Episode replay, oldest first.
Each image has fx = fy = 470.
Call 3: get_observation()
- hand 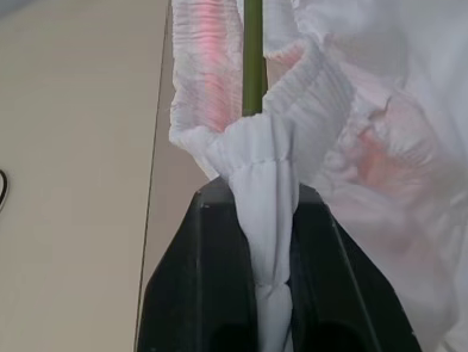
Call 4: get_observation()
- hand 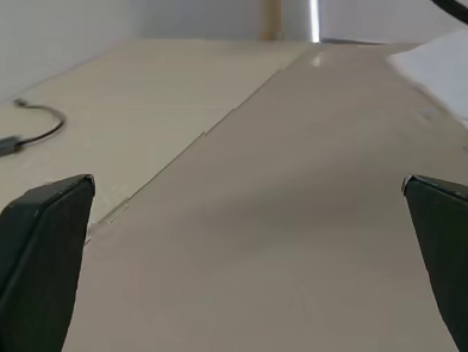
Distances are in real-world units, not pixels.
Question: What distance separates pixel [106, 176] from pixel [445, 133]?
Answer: ~35.0 centimeters

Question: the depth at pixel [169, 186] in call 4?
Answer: ~45.0 centimeters

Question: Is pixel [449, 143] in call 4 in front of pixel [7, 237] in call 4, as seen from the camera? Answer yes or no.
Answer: No

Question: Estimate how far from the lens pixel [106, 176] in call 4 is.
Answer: ~48.5 centimeters

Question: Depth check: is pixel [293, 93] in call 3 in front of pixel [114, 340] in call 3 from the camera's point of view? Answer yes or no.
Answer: Yes

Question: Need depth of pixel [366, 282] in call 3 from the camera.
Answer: ~6.4 centimeters

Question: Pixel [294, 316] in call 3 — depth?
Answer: ~6.6 centimeters

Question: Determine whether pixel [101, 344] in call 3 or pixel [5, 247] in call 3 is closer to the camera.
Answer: Pixel [101, 344] in call 3

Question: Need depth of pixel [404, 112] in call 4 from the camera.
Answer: ~53.2 centimeters

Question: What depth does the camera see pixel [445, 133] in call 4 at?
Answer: ~48.1 centimeters

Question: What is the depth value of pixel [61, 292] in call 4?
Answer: ~7.9 centimeters

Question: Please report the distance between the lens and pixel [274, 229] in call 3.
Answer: ~7.1 centimeters

